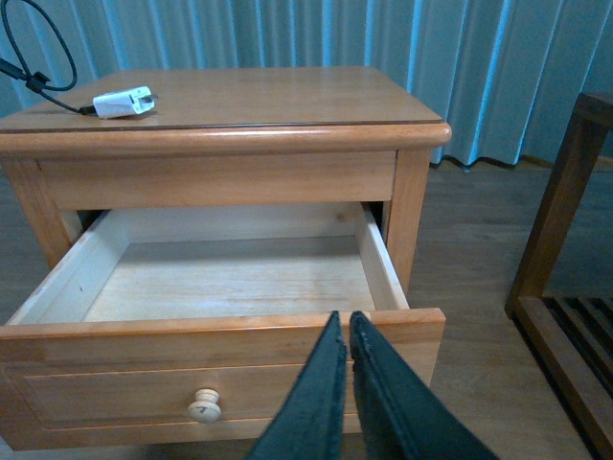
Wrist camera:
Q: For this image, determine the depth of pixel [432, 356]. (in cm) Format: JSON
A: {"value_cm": 30.0}
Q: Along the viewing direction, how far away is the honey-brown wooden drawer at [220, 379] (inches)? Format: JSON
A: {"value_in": 11.8}
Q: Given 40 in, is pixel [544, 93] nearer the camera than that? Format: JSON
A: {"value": false}
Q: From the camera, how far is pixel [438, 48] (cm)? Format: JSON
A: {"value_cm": 144.6}
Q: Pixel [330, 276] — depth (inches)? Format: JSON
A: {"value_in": 19.3}
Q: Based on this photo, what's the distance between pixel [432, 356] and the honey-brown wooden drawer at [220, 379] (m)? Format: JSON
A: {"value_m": 0.168}
